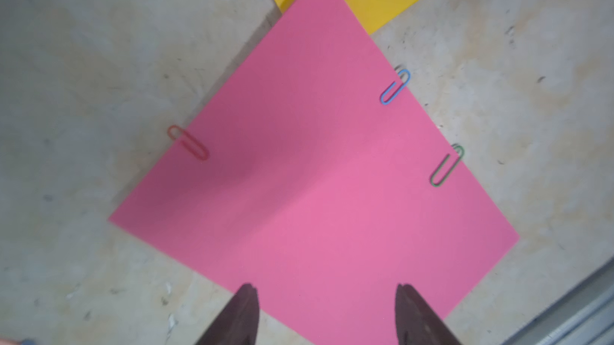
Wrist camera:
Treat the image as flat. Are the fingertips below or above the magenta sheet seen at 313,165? below
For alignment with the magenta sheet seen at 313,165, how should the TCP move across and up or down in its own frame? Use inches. left 0.1 in, then up 0.8 in
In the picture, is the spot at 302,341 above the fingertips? no
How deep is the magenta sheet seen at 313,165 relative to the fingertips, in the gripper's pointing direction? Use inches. approx. 2.2 in
